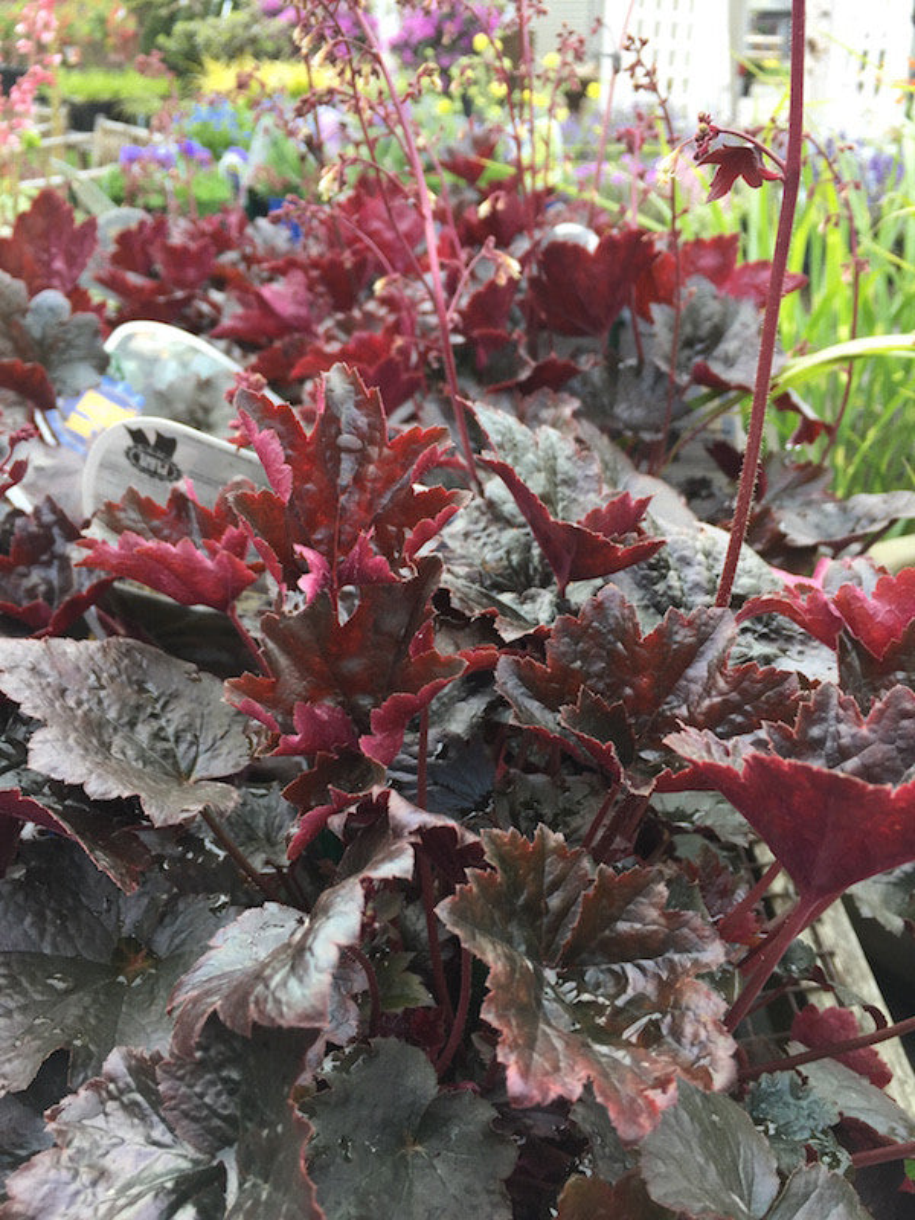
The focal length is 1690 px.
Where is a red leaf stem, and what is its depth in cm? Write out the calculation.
Location: (775, 953)
Edges: (725, 1027), (816, 897)
Size in pixels = √((816 − 725)² + (1027 − 897)²) = 159 px
Actual size ≈ 3.8 cm
Depth = focal length × actual size ÷ size in pixels = 1690 × 3.8 ÷ 159 = 40.4 cm
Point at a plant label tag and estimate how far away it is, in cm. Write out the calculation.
Location: (162, 462)
Edges: (86, 464), (258, 461)
Size in pixels = √((258 − 86)² + (464 − 461)²) = 172 px
Actual size ≈ 6.0 cm
Depth = focal length × actual size ÷ size in pixels = 1690 × 6.0 ÷ 172 = 59.0 cm
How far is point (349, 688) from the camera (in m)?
0.42
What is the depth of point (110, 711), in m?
0.45
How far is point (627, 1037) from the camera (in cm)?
38.1
